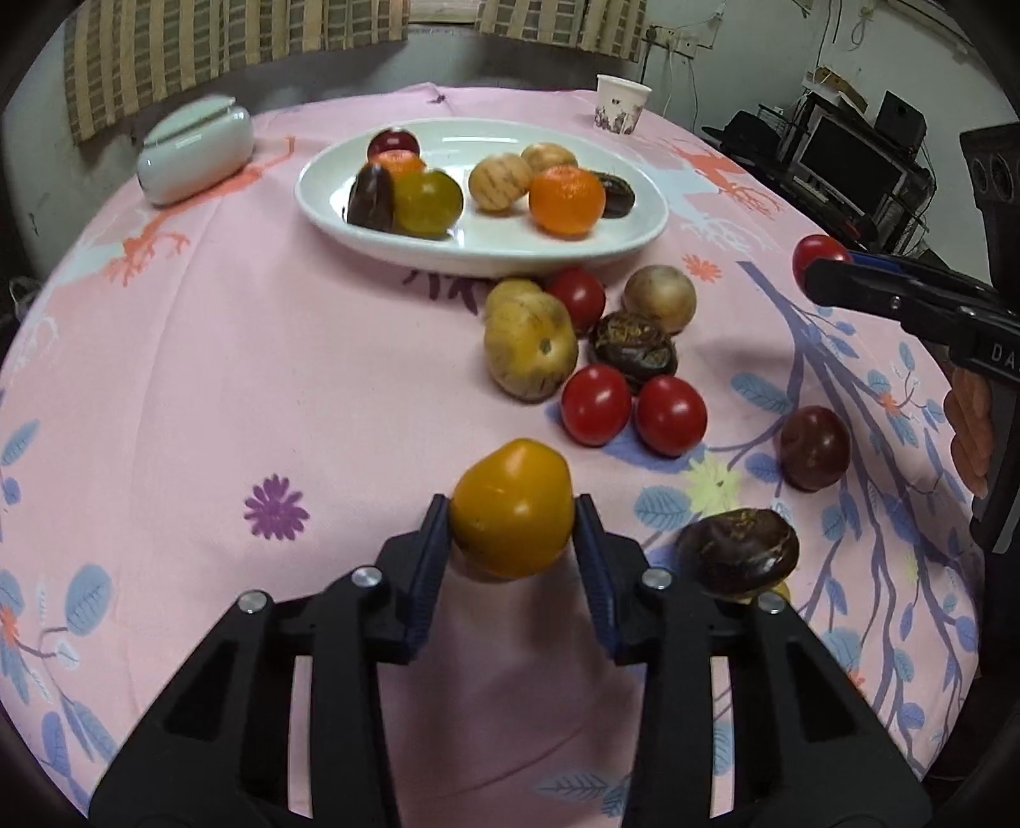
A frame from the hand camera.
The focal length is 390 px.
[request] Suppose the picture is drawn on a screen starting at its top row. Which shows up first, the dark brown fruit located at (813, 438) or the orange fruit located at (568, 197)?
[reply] The orange fruit.
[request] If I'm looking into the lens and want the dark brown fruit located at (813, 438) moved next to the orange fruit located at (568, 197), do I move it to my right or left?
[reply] Right.
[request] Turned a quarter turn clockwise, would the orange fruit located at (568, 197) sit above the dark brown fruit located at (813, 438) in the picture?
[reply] Yes.
